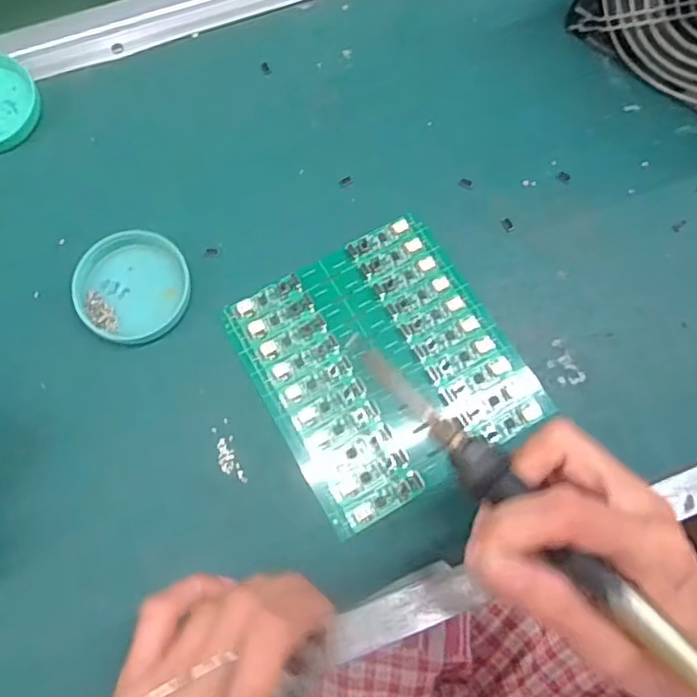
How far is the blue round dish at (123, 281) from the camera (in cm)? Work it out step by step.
Endpoints: (70, 288), (191, 288)
True size ≈ 7.0 cm
Apparent size = 191 − 70 = 121 px
Focal length ≈ 630 px
Depth = focal length × true size / apparent size = 630 × 7.0 / 121 = 36.4 cm
